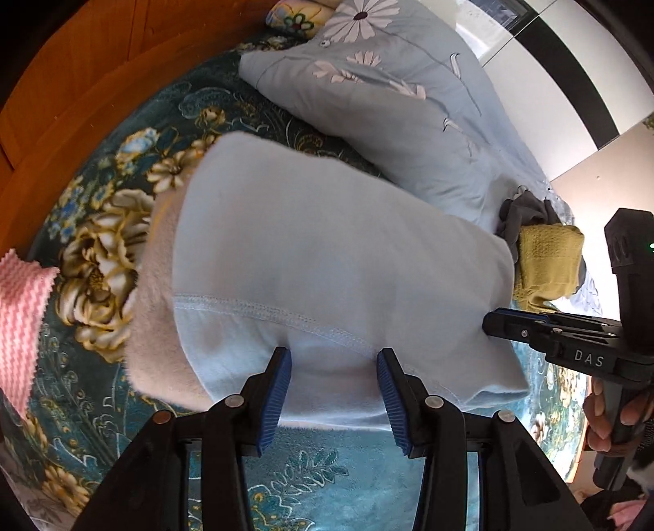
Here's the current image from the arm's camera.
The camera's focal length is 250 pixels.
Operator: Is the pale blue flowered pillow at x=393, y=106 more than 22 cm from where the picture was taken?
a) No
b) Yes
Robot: b
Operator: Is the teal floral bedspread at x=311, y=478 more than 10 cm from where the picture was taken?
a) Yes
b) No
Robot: a
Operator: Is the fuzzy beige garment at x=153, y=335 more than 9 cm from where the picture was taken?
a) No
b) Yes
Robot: b
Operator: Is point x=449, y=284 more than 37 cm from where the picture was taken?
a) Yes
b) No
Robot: b
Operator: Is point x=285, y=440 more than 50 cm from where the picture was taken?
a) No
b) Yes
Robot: a
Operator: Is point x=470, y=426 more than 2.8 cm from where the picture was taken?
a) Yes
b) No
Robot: a
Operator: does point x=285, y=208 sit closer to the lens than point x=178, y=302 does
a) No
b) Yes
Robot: a
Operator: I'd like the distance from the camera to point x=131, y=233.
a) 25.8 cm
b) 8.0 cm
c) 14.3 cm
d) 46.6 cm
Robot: a
